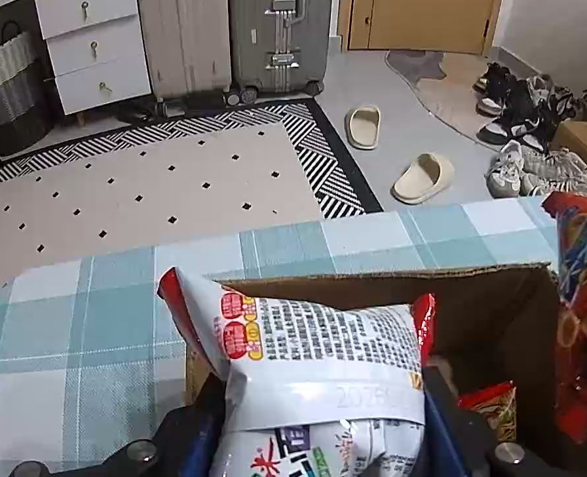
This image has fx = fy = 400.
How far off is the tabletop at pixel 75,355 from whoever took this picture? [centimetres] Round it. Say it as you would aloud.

Thirty-two centimetres

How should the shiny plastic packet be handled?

Hold it gently but firmly, so the thin packaging doesn't burst or slip.

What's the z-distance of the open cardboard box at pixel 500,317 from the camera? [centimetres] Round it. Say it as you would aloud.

Twenty-five centimetres

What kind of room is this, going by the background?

It looks like a room in a home, with a rug, drawers, a suitcase and shoes on the floor.

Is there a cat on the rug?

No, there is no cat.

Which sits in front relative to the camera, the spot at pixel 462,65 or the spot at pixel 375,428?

The spot at pixel 375,428

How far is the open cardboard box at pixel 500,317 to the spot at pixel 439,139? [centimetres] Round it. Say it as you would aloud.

One hundred fifty-one centimetres

